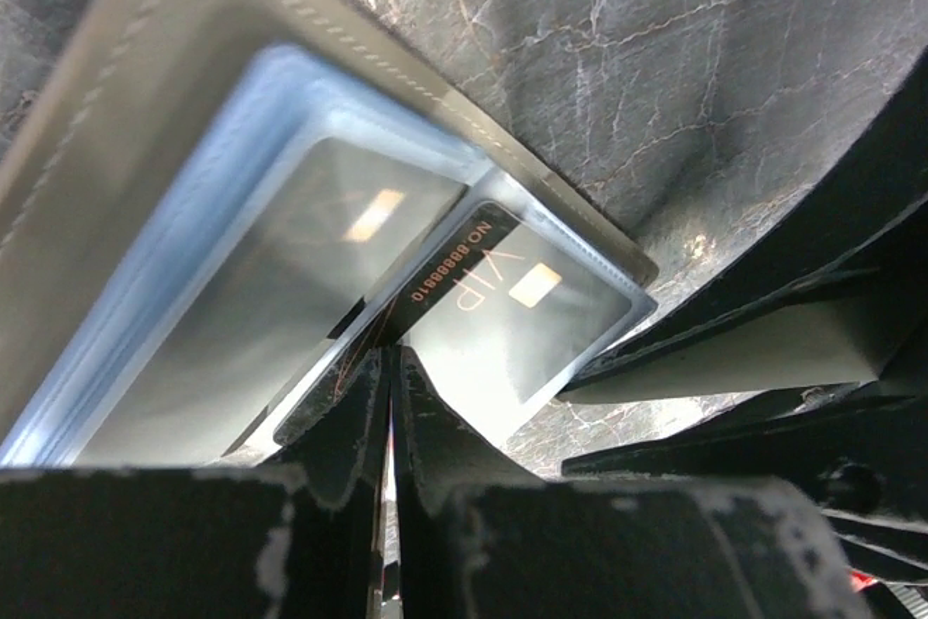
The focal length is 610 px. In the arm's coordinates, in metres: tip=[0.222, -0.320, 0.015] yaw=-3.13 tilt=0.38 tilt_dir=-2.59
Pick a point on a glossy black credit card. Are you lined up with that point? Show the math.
Glossy black credit card: pixel (495, 296)
Where the gripper would land: (378, 334)
Gap right in the picture: about 0.027 m
Gap up in the picture: about 0.012 m
Picture right, in the arm's axes = (cos(yaw), sin(yaw)) = (cos(-3.13), sin(-3.13)) = (-1.000, -0.012)
Picture up, in the arm's axes = (-sin(yaw), cos(yaw)) = (0.012, -1.000)
Move = gap right * picture right + gap up * picture up = 0.027 * (-1.000, -0.012) + 0.012 * (0.012, -1.000) = (-0.027, -0.012) m
Target = tip + move = (0.222, -0.320) + (-0.027, -0.012) = (0.195, -0.332) m
Length of the move = sqrt((-0.027)^2 + (-0.012)^2) = 0.030 m
Lined up (within 0.02 m)? 0.030 >= 0.02, so no
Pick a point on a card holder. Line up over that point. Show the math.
Card holder: pixel (59, 183)
Where the gripper would land: (378, 334)
Gap right in the picture: about -0.057 m
Gap up in the picture: about 0.057 m
Picture right, in the arm's axes = (cos(yaw), sin(yaw)) = (cos(-3.13), sin(-3.13)) = (-1.000, -0.012)
Picture up, in the arm's axes = (-sin(yaw), cos(yaw)) = (0.012, -1.000)
Move = gap right * picture right + gap up * picture up = -0.057 * (-1.000, -0.012) + 0.057 * (0.012, -1.000) = (0.058, -0.056) m
Target = tip + move = (0.222, -0.320) + (0.058, -0.056) = (0.280, -0.376) m
Length of the move = sqrt(0.058^2 + (-0.056)^2) = 0.081 m
Already lined up (within 0.02 m)? 0.081 >= 0.02, so no
